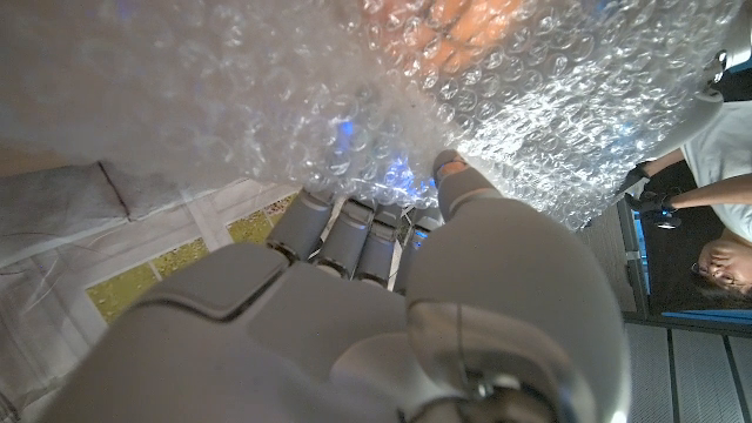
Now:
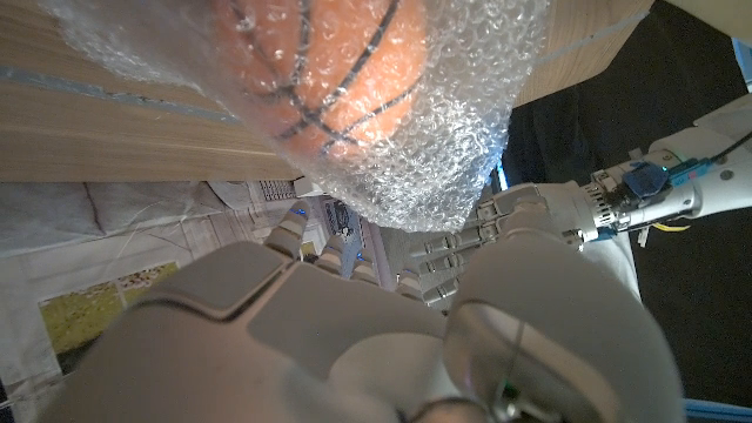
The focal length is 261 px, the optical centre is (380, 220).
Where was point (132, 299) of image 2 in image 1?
[274, 222]
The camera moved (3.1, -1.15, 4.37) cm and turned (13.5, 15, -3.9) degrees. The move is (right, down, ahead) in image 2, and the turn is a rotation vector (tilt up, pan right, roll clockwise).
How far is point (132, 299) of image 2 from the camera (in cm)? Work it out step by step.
In image 1: (274, 222)
Lens distortion: small
Without the rotation = (274, 222) rotated by (-13.5, -15, 3.9) degrees = (175, 279)
Disparity in x = 175 − 132 = 43 px
Pixels from centre = 175 − 380 = -205 px
Depth = (focal length × move right − pixels from centre × move ahead) / disparity = (261 × 3.1 − (-205) × 4.37) / 43 = (809.1 − (-895.85)) / 43 = 1704.95 / 43 = 39.6 cm
